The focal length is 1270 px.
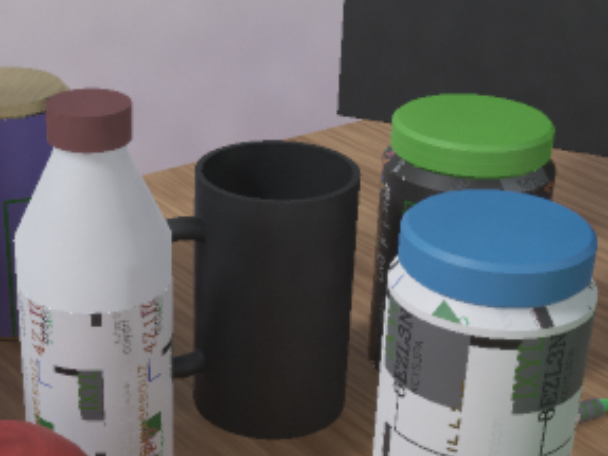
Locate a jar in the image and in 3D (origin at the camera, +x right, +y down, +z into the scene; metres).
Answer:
[477, 404], at (0.054, 0.055, 0.402)

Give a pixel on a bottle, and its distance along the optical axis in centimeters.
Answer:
(100, 304), 43.7 centimeters

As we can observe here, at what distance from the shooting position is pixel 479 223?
1.353 ft

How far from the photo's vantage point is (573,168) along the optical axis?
850 millimetres

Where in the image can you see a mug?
(272,287)

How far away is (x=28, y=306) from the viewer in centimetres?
44.7

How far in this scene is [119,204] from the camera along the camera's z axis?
43.5 centimetres

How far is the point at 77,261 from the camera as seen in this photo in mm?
430
